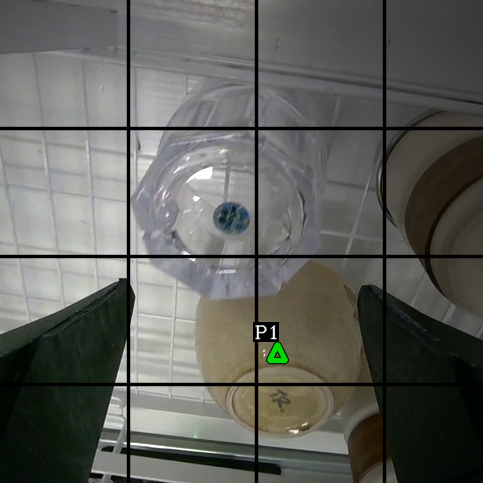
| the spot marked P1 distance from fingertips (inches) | 2.7 |
